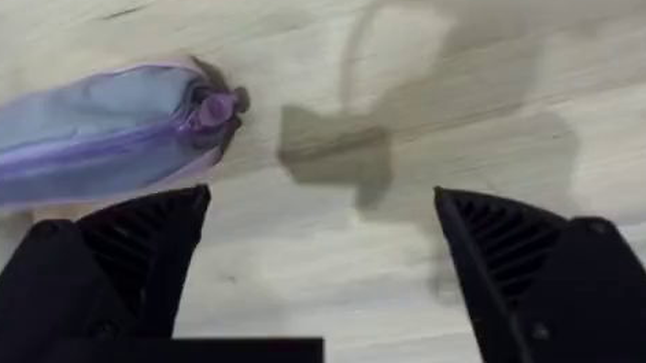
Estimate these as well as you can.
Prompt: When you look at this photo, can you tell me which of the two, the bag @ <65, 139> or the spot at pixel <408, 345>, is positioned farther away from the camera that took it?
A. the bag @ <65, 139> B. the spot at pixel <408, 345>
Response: B

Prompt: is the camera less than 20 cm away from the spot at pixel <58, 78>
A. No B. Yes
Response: A

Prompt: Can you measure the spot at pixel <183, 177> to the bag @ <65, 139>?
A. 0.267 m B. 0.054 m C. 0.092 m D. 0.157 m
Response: C

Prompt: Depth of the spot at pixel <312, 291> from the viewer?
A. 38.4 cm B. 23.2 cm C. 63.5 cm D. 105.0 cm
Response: A

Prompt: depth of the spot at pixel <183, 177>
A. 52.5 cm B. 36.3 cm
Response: B

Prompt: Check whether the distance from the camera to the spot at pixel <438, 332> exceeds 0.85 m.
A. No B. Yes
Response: A

